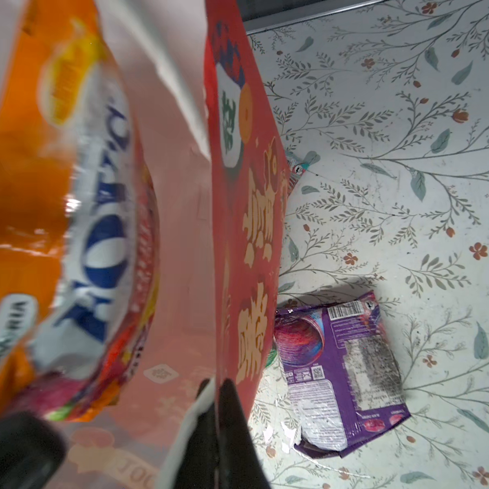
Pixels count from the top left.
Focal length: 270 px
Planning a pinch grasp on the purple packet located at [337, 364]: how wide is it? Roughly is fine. About 11 centimetres
